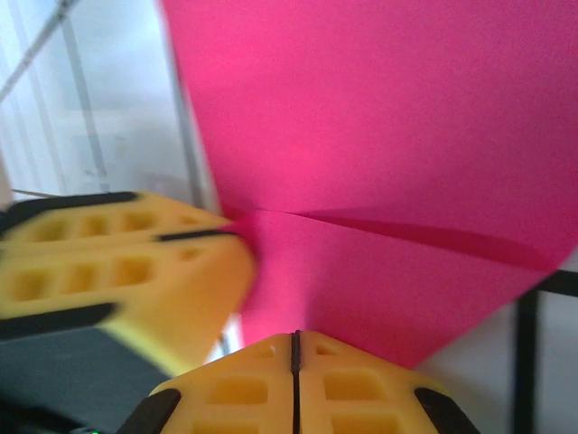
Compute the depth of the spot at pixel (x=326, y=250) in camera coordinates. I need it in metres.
0.084 m
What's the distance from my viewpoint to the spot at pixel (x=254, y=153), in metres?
0.097 m
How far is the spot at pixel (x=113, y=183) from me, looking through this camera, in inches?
7.3 in
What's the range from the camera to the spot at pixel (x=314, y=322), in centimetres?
9.2 cm
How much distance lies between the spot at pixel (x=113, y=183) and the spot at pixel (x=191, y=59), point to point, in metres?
0.104 m
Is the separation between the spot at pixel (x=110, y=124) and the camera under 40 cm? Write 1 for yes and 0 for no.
1
